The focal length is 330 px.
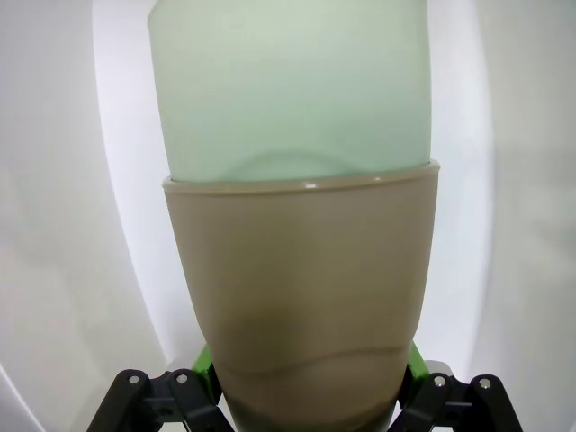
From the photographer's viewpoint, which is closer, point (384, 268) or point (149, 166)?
point (384, 268)

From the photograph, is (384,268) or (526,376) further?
(526,376)

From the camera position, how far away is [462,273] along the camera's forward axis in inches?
10.52

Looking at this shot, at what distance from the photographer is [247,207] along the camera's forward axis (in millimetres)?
61

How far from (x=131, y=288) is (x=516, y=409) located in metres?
0.428

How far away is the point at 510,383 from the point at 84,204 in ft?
1.546

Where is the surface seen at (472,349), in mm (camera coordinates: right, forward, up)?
(179, 263, -120)

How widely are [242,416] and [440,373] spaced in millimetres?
66

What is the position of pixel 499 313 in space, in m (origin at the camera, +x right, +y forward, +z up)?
(0.210, 0.267, -0.087)

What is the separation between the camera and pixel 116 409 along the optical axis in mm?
71

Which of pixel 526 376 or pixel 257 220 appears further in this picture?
pixel 526 376

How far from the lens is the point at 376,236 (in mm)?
64

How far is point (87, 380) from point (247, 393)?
0.882ft

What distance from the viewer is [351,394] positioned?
0.080 metres

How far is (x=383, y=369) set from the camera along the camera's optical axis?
0.266ft

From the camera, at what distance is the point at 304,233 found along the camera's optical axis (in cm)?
6.1

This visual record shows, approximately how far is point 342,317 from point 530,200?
0.325 meters

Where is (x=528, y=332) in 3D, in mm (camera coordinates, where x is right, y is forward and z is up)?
(259, 267, -114)

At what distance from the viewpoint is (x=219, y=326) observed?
0.077m

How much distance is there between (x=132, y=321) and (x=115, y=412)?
206 mm

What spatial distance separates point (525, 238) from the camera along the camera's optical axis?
273 mm
